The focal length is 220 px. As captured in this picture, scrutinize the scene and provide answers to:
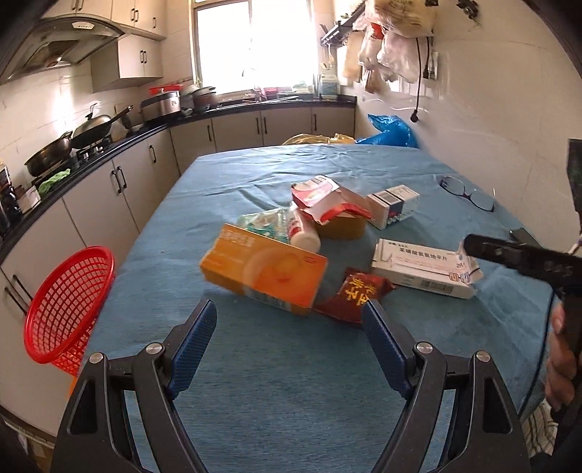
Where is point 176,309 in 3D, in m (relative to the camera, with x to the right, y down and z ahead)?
(-0.103, 0.061, 0.178)

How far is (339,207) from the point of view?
0.210 m

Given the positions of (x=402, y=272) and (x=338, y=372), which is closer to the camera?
(x=338, y=372)

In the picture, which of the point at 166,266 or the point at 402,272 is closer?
the point at 402,272

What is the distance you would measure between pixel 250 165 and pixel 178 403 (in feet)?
1.486

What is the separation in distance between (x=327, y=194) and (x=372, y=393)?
7.31 inches

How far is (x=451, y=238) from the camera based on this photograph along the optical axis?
0.247m

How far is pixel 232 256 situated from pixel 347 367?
0.419ft

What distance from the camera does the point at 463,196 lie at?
1.130 feet

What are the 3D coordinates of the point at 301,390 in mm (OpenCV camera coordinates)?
(8, 99, 126)

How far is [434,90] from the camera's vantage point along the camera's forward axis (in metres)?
0.565

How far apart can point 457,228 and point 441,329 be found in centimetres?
19.1

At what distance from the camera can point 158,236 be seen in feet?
0.882

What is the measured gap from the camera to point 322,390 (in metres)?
0.125

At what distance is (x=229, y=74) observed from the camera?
1.639 metres

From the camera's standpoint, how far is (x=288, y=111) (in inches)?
55.65

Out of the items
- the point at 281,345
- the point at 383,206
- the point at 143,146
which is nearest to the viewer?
the point at 281,345
